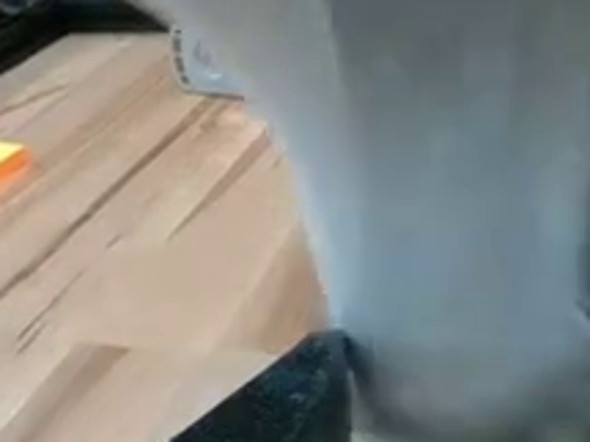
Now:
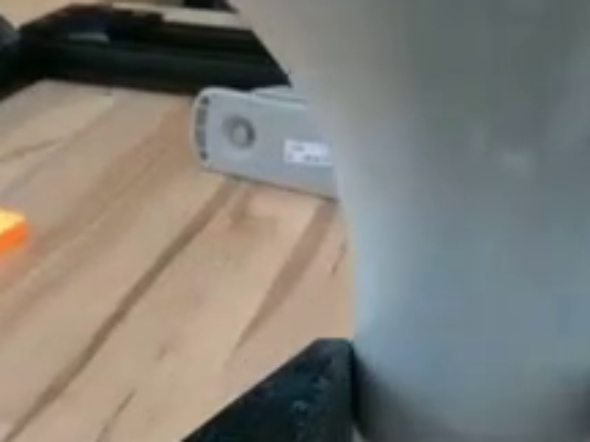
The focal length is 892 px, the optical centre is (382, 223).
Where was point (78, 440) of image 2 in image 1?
[35, 307]
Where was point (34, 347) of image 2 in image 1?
[17, 244]
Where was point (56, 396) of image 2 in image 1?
[25, 277]
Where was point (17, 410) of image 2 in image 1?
out of view
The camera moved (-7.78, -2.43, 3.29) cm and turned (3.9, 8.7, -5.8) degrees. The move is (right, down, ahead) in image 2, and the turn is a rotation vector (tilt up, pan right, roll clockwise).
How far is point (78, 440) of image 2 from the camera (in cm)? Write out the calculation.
Match in image 1: (35, 307)
Lens distortion: small
Without the rotation = (35, 307) rotated by (-3.9, -8.7, 5.8) degrees = (-146, 332)
Parallax in x = -146 − 78 = -224 px
Pixels from centre = -146 − 382 = -528 px
Depth = (focal length × move right − pixels from centre × move ahead) ÷ parallax = (892 × (-7.78) − (-528) × 3.29) ÷ (-224) = (-6939.76 − (-1737.12)) ÷ (-224) = -5202.64 ÷ (-224) = 23.2 cm
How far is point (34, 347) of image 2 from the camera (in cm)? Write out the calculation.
Match in image 1: (17, 244)
Lens distortion: small
Without the rotation = (17, 244) rotated by (-3.9, -8.7, 5.8) degrees = (-158, 262)
Parallax in x = -158 − 34 = -192 px
Pixels from centre = -158 − 382 = -540 px
Depth = (focal length × move right − pixels from centre × move ahead) ÷ parallax = (892 × (-7.78) − (-540) × 3.29) ÷ (-192) = (-6939.76 − (-1776.6)) ÷ (-192) = -5163.16 ÷ (-192) = 26.9 cm
